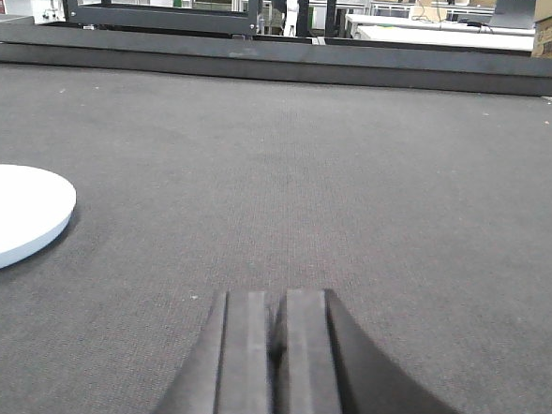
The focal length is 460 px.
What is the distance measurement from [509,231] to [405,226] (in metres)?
0.101

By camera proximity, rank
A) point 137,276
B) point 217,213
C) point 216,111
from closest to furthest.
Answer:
point 137,276, point 217,213, point 216,111

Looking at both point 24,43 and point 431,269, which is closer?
point 431,269

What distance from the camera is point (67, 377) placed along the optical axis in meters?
0.272

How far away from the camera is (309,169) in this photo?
1.885 feet

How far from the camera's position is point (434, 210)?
0.496 m

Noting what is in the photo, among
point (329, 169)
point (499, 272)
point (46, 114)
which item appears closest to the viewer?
point (499, 272)

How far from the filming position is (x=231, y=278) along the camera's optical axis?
0.367 m

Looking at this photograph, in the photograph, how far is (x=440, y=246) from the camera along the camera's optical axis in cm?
42.9

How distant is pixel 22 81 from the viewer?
84.3 centimetres

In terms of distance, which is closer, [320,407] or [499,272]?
[320,407]

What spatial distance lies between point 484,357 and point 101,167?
0.431 metres

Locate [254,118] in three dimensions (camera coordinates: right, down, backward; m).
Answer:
(-0.035, -0.143, -0.742)

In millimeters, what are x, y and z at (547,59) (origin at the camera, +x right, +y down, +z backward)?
(562, -306, -963)

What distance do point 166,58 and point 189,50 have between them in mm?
55

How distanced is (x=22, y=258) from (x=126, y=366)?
0.491 feet

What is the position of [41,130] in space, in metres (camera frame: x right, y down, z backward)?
(-0.314, -0.103, -0.620)

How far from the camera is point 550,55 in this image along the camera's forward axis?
1.086 m

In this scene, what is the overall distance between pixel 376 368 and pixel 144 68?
97.7cm

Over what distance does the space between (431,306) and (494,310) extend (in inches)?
1.83

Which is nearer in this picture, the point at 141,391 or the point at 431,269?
the point at 141,391

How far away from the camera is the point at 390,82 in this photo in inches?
39.53

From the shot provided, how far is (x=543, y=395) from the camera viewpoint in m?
0.284
